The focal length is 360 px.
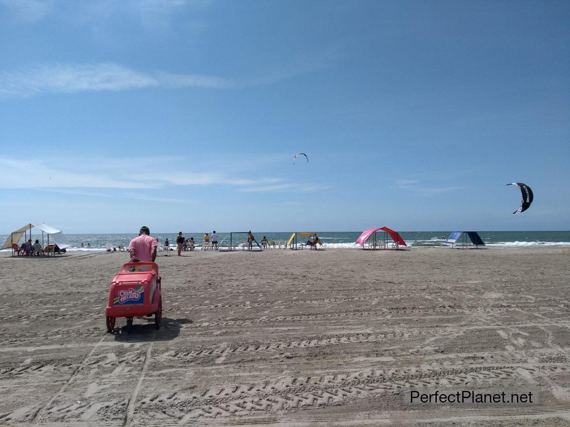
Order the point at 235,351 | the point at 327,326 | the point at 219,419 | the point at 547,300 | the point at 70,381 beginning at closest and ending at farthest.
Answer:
the point at 219,419, the point at 70,381, the point at 235,351, the point at 327,326, the point at 547,300

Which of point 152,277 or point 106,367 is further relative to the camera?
point 152,277

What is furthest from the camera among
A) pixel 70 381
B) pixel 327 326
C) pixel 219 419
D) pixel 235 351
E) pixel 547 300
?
pixel 547 300

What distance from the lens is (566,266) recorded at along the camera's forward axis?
48.2ft

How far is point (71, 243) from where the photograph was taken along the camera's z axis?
6431cm

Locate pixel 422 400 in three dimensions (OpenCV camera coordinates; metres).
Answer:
(1.45, 1.97, 3.82)

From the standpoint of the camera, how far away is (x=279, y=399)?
3.85 meters

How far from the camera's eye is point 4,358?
500 centimetres

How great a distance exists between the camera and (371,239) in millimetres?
49625

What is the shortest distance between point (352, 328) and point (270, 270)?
7851mm

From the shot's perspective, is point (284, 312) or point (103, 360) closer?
point (103, 360)

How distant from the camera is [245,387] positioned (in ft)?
13.5

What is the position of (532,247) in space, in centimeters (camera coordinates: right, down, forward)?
(2357, 320, 3462)

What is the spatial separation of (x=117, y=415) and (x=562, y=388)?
15.4ft

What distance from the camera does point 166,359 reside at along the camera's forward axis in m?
4.93

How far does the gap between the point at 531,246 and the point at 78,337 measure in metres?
42.5

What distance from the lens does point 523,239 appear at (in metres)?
64.1

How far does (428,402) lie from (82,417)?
3465 mm

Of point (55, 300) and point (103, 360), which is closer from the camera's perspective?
point (103, 360)

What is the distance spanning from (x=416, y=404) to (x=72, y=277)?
1237cm

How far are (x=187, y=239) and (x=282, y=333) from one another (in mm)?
25941

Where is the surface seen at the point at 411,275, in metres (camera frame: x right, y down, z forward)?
(4.29, 2.10, 12.37)

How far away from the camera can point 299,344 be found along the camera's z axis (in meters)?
5.45
